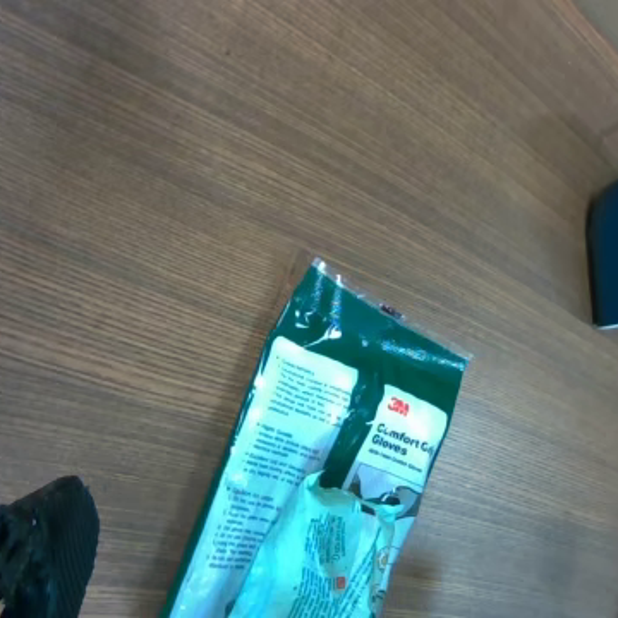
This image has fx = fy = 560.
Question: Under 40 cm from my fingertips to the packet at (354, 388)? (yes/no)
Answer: yes

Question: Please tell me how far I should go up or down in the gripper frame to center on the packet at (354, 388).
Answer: down 10.3 cm

